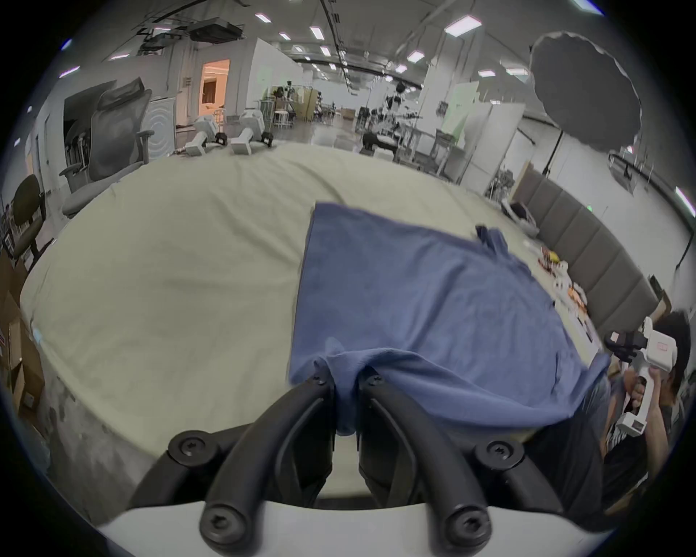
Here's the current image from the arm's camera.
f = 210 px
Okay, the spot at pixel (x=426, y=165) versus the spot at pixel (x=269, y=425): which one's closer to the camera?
spot at pixel (x=269, y=425)
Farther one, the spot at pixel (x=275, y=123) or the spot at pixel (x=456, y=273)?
spot at pixel (x=275, y=123)
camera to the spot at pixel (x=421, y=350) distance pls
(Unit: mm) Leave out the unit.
222
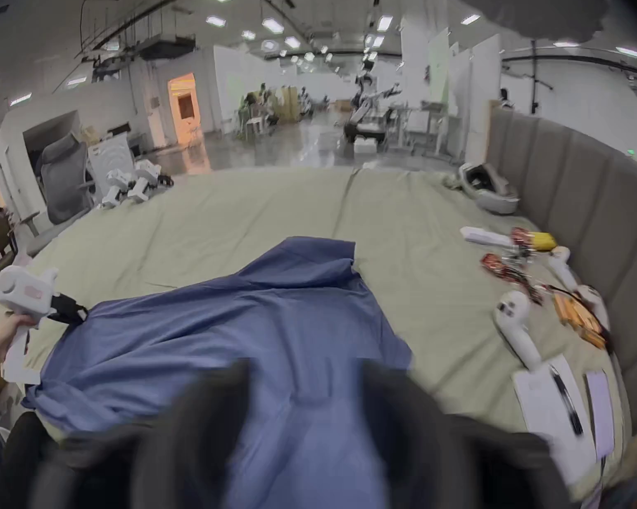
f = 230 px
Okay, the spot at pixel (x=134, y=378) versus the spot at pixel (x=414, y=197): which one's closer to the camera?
spot at pixel (x=134, y=378)
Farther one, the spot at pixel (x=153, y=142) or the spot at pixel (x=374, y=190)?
spot at pixel (x=153, y=142)
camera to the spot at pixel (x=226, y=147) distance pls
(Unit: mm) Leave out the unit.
4567
